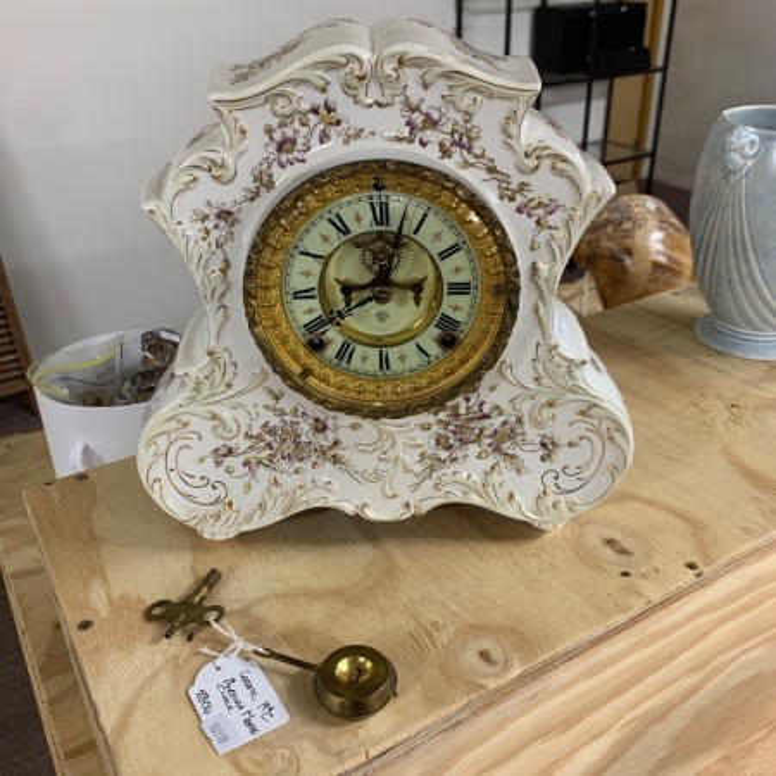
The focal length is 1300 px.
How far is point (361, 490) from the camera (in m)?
0.726
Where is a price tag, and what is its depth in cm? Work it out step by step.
Position in the image: (235, 702)
Endpoints: (204, 668), (262, 735)
Size in pixels = √((262 - 204)² + (735 - 668)²) = 89 px
Real size ≈ 4.3 cm
Distance from the camera = focal length × real size / size in pixels = 1300 × 4.3 / 89 = 62.8 cm
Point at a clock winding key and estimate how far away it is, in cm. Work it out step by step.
Position in the image: (188, 607)
Endpoints: (147, 618), (219, 578)
Size in pixels = √((219 - 147)² + (618 - 578)²) = 82 px
Real size ≈ 4.3 cm
Distance from the camera = focal length × real size / size in pixels = 1300 × 4.3 / 82 = 68.2 cm
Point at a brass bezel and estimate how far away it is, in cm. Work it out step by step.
Position in the image: (381, 388)
Endpoints: (244, 295), (516, 292)
Size in pixels = √((516 - 244)² + (295 - 292)²) = 272 px
Real size ≈ 14.2 cm
Distance from the camera = focal length × real size / size in pixels = 1300 × 14.2 / 272 = 67.9 cm
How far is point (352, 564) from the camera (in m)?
0.719
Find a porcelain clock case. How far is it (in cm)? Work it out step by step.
Position in the image: (381, 295)
Endpoints: (376, 26), (387, 518)
Size in pixels = √((387 - 376)² + (518 - 26)²) = 492 px
Real size ≈ 25.7 cm
Distance from the camera = focal length × real size / size in pixels = 1300 × 25.7 / 492 = 67.9 cm
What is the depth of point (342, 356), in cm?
69.1
